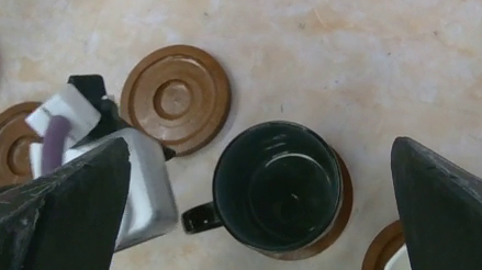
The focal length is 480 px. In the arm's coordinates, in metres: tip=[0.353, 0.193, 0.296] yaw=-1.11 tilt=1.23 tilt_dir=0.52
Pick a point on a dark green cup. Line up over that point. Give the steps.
Dark green cup: pixel (280, 206)
Where the gripper would land: (319, 216)
Gap right in the image ≈ -0.032 m
Gap up in the image ≈ 0.009 m
Image right, in the arm's axes = (cos(yaw), sin(yaw)) = (cos(-1.11), sin(-1.11)) = (0.445, -0.896)
Image up, in the arm's axes = (-sin(yaw), cos(yaw)) = (0.896, 0.445)
Move = gap right · image right + gap up · image up = -0.032 · (0.445, -0.896) + 0.009 · (0.896, 0.445) = (-0.006, 0.033) m
Goal = tip + move = (0.353, 0.193) + (-0.006, 0.033) = (0.347, 0.226) m
Distance to move = √((-0.006)² + 0.033²) = 0.034 m
Lined up already (within 0.02 m)? 0.034 ≥ 0.02, so no
